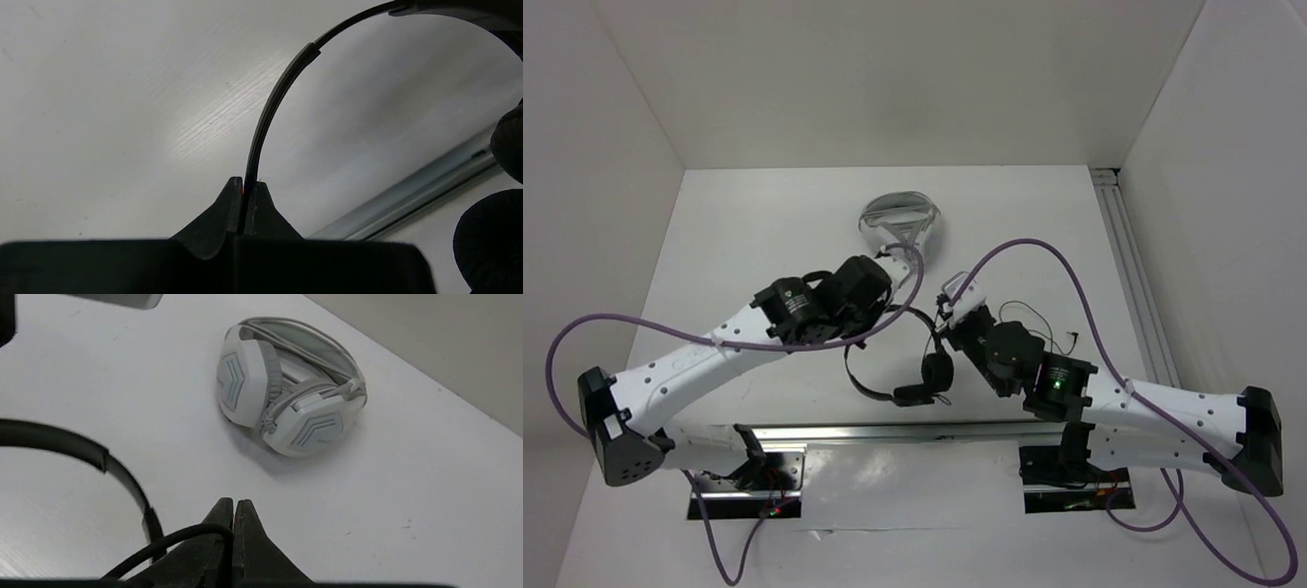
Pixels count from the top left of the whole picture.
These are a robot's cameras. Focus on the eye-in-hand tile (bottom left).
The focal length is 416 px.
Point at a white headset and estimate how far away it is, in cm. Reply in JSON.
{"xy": [289, 399], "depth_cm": 42.3}
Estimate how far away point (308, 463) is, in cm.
50.5
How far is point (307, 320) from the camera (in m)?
0.663
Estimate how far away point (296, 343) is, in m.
0.544
